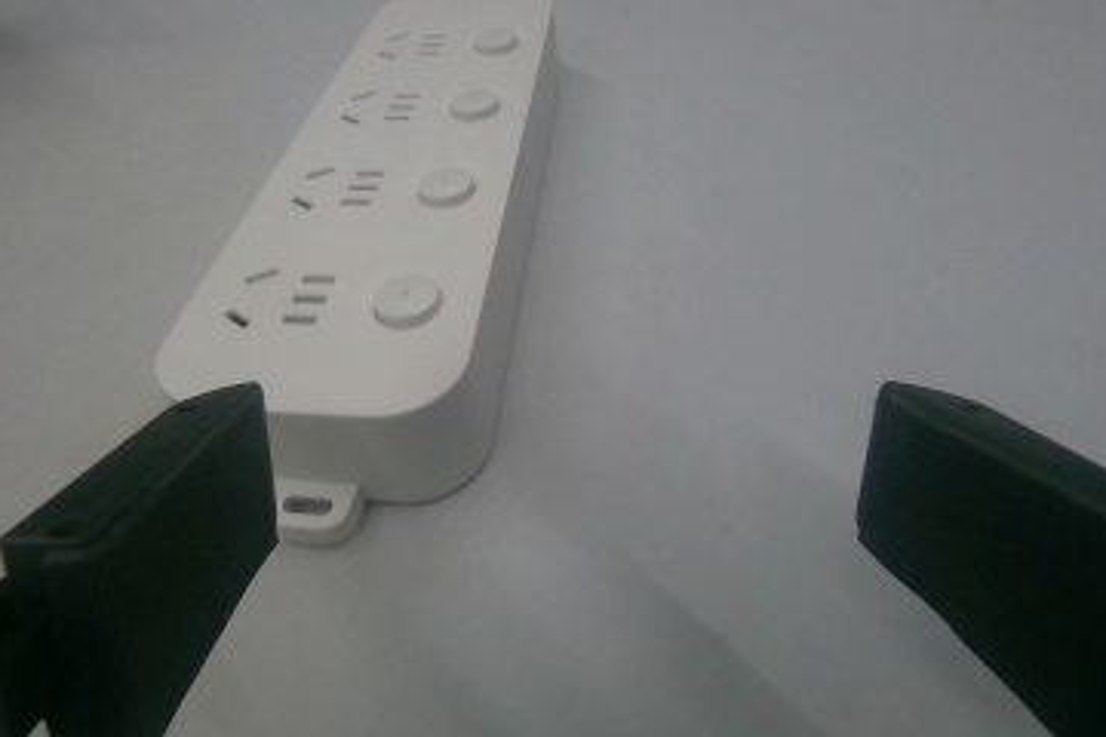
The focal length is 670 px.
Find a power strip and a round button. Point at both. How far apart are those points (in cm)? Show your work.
Power strip: pixel (351, 311), depth ~ 14.3 cm
Round button: pixel (407, 302), depth ~ 13.9 cm
Gap across the image ~ 1.2 cm
Depth gap = 14.3 - 13.9 = 0.4 cm
Straight-line distance = sqrt(gap across the image**2 + depth gap**2) = sqrt(1.2**2 + 0.4**2) = 1.3 cm
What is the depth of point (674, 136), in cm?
23.4
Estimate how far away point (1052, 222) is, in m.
0.188
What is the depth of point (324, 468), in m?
0.137
